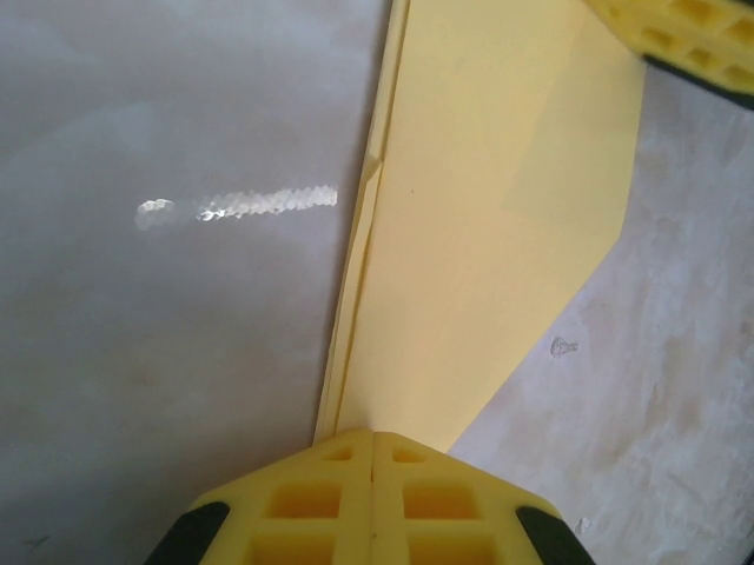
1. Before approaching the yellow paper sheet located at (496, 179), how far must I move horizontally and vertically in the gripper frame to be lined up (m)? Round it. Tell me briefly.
Go 0.03 m right and 0.05 m up.
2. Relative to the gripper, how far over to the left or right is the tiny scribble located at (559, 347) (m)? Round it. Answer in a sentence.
Measured sideways from the fingers, the position of the tiny scribble located at (559, 347) is 0.05 m right.
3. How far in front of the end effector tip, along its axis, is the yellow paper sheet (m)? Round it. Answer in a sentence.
The yellow paper sheet lies ahead of the gripper tips, along the gripper axis, by 0.04 m.
